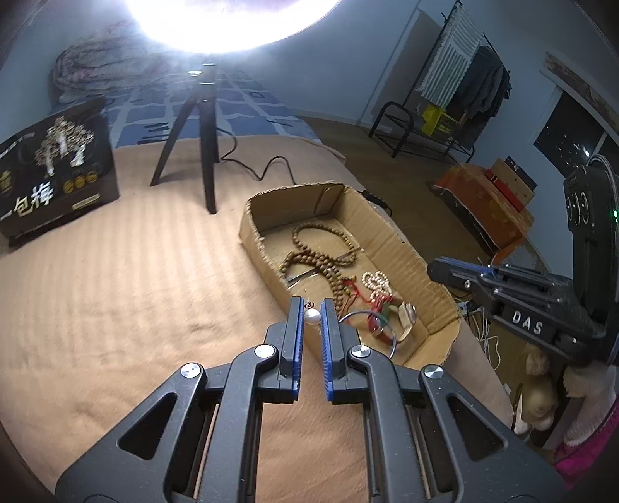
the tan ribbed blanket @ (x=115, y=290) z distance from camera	19cm
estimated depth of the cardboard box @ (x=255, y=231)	22cm
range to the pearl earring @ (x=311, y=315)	12cm
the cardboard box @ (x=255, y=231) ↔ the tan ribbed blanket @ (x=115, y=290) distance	17cm
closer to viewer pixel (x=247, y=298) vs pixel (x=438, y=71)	pixel (x=247, y=298)
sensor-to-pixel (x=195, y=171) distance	36cm
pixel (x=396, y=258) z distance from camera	31cm
